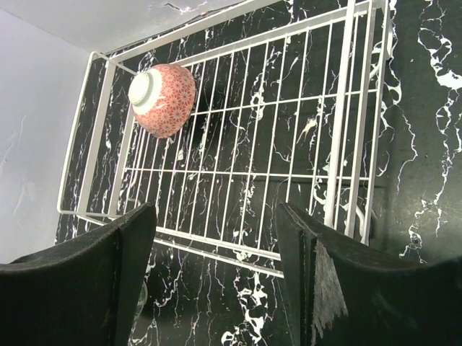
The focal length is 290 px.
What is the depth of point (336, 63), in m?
0.34
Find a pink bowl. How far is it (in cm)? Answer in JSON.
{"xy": [161, 91], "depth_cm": 39.0}
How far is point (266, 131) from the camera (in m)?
0.38
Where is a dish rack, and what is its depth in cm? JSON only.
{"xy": [174, 172], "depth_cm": 48.0}
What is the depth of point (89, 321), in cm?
7.8
